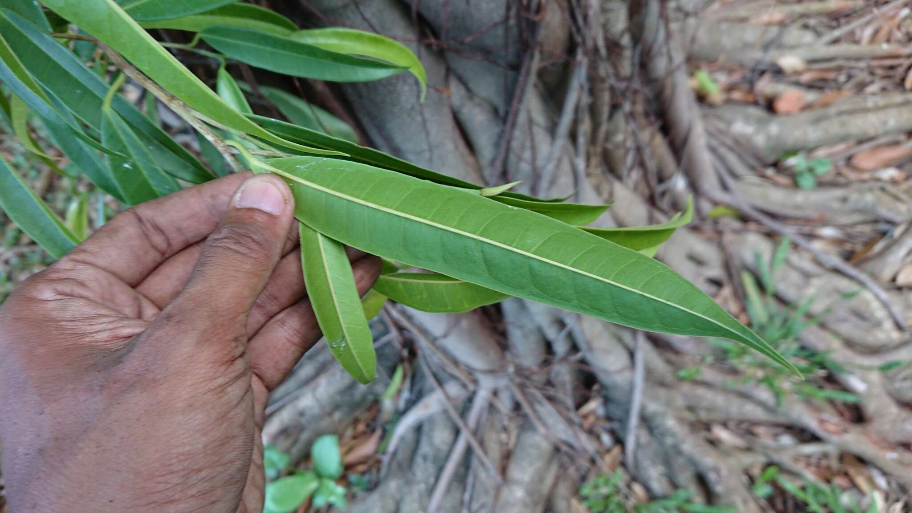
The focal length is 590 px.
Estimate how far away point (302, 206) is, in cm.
22.6
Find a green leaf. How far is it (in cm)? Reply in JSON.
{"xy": [502, 248], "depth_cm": 19.4}
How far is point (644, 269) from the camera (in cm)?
18.7
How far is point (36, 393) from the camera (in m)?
0.22
